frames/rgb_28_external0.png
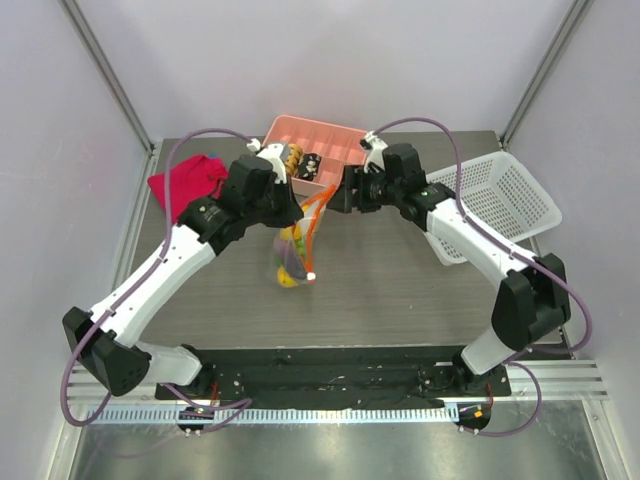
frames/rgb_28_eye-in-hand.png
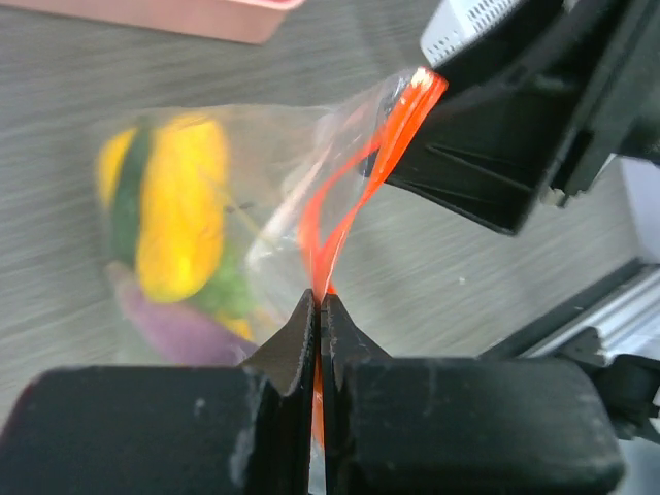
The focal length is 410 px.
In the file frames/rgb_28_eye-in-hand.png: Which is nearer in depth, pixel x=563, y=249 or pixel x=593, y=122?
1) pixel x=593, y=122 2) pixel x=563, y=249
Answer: 1)
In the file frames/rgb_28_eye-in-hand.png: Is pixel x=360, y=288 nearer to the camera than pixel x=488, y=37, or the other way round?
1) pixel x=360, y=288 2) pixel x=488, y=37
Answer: 2)
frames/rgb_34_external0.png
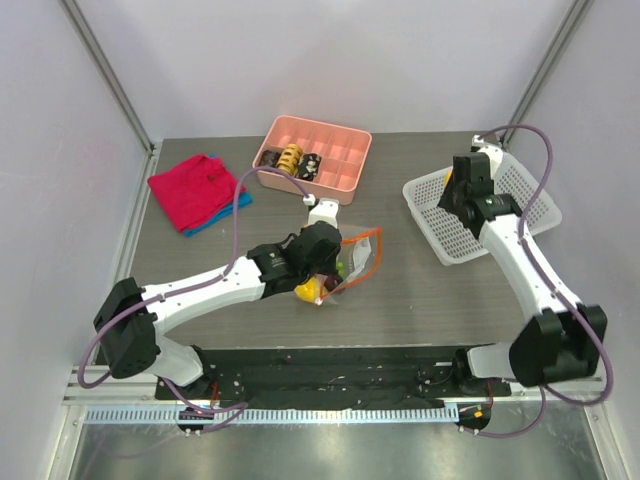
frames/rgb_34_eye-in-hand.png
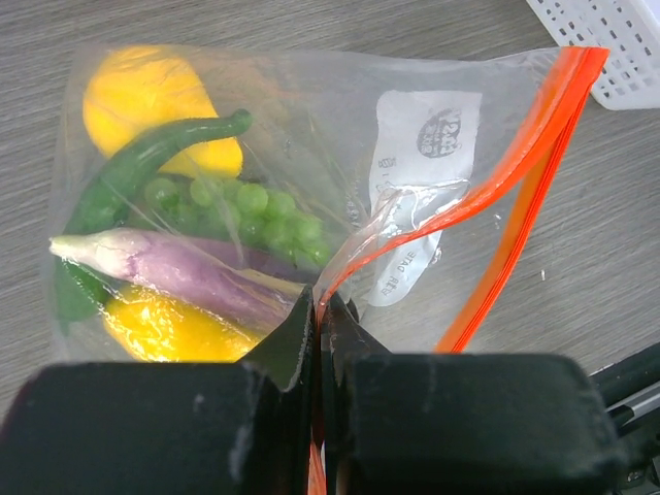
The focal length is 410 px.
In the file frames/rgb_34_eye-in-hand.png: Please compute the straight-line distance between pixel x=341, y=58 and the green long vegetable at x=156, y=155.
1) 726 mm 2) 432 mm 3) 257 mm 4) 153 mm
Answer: 4)
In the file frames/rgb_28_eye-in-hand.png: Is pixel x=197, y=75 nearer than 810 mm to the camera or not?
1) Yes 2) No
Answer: 1)
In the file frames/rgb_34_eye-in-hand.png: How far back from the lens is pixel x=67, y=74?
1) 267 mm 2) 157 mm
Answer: 1)
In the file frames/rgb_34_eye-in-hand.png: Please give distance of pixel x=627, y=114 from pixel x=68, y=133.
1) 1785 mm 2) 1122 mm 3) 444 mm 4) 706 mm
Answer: 3)
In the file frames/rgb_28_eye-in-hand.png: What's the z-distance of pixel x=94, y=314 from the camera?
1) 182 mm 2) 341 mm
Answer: 2)
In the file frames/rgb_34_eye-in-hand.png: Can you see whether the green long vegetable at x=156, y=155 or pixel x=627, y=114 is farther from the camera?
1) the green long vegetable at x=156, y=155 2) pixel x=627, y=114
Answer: 2)
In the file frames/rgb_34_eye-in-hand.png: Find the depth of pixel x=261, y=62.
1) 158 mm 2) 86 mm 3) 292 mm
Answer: 3)
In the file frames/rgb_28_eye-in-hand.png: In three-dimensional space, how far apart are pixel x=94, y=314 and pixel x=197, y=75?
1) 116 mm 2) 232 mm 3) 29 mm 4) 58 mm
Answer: 2)
